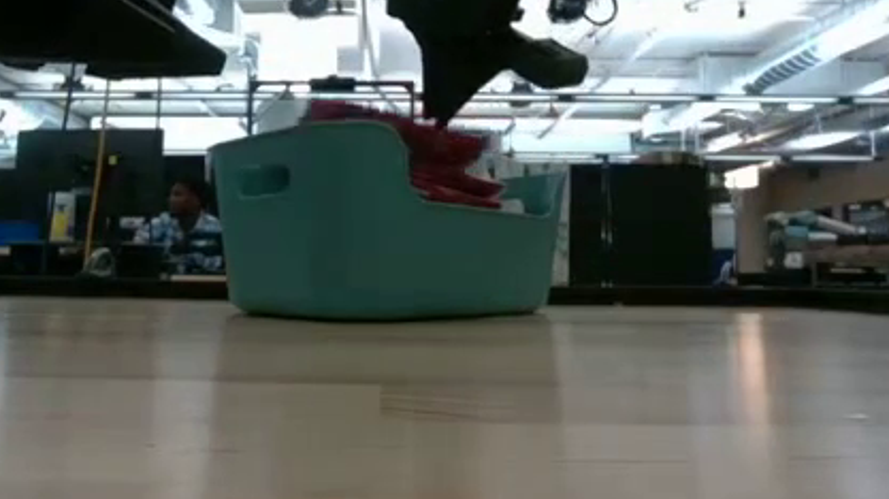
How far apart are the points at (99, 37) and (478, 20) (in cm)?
25.2
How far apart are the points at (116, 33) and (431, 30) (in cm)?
23.2
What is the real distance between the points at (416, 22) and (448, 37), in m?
0.09
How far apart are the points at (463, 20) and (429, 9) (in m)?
0.02
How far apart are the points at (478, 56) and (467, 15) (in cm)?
6.3
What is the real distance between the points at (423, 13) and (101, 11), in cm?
22.7
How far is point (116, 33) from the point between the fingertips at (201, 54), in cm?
3.5
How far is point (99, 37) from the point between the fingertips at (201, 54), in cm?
4.0
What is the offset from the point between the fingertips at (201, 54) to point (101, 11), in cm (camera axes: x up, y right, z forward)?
1.2, -3.3, -2.3
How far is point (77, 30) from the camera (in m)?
0.27
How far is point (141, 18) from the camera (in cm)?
26.9
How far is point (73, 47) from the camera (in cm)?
26.9
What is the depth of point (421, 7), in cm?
44.2
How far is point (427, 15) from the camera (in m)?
0.44
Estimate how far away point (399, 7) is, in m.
0.46
